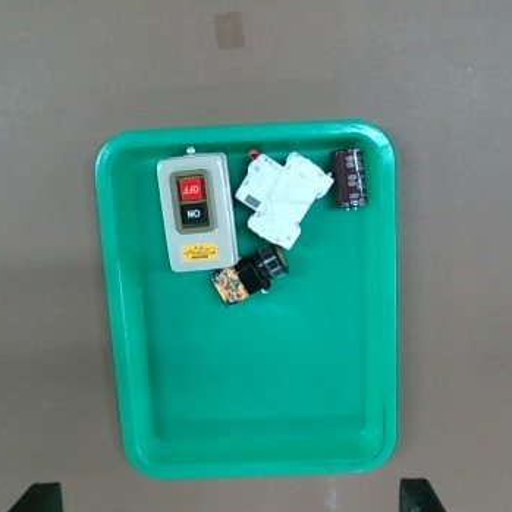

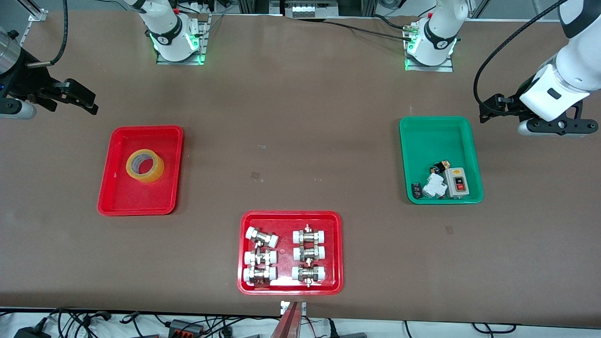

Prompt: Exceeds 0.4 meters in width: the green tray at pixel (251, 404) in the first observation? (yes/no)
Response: no

